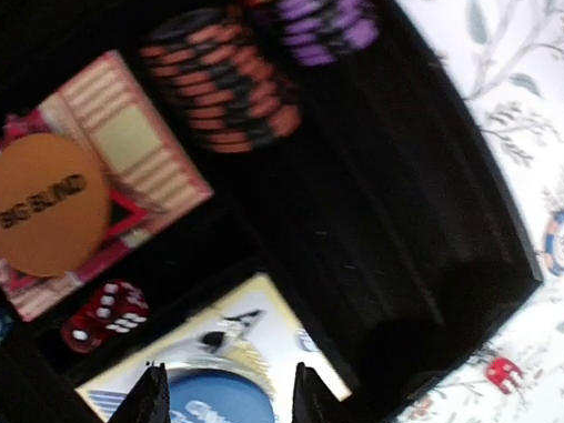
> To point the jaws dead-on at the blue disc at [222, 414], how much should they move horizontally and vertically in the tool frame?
Left: 0.003 metres and down: 0.035 metres
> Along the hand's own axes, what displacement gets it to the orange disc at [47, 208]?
Left: 0.061 metres, up: 0.033 metres and forward: 0.038 metres
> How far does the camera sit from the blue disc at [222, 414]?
0.118 metres
